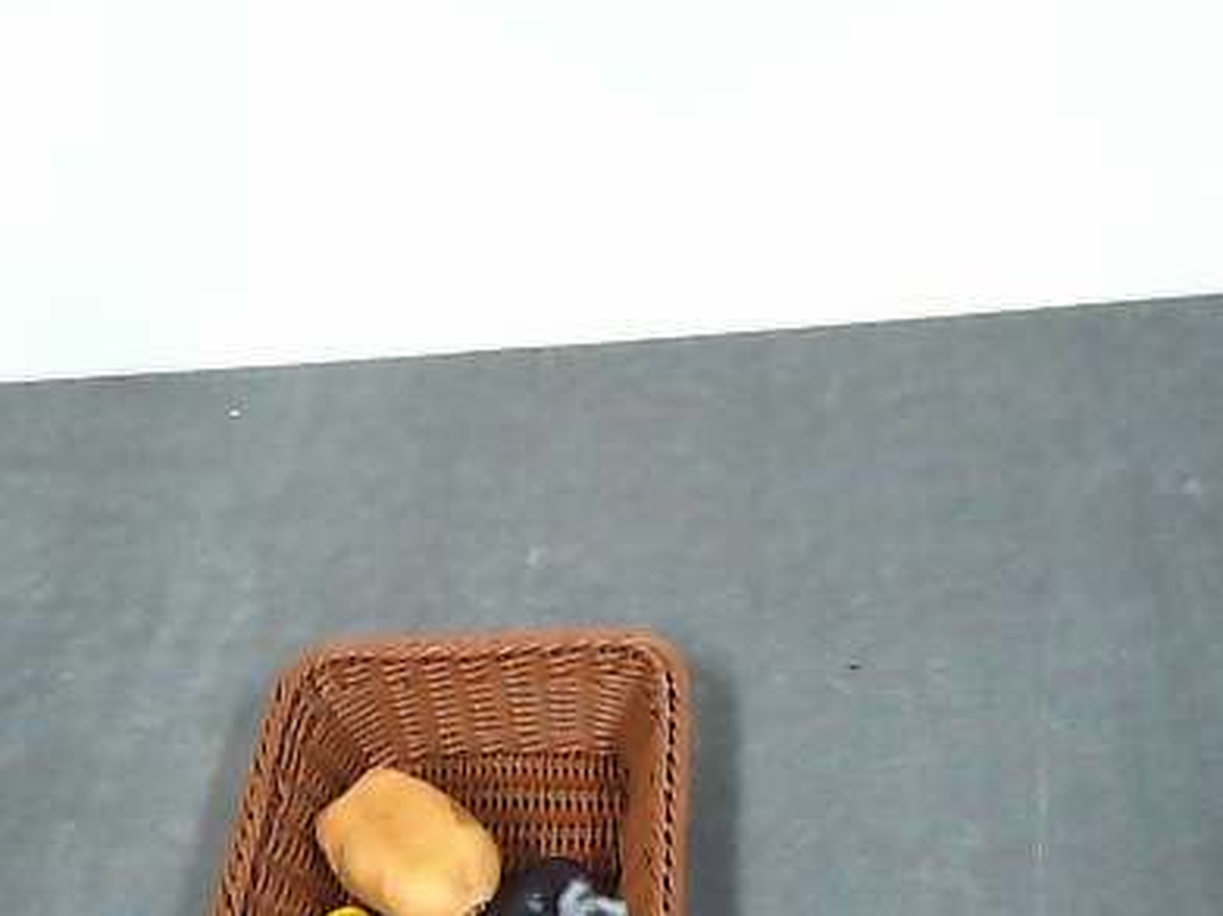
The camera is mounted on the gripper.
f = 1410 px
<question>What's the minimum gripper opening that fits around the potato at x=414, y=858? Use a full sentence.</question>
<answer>The physical width of the potato at x=414, y=858 comes out to 0.078 m.</answer>
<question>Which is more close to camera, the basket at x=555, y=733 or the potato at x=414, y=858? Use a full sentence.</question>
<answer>Depth-wise, of the basket at x=555, y=733 and the potato at x=414, y=858, the nearer is the potato.</answer>
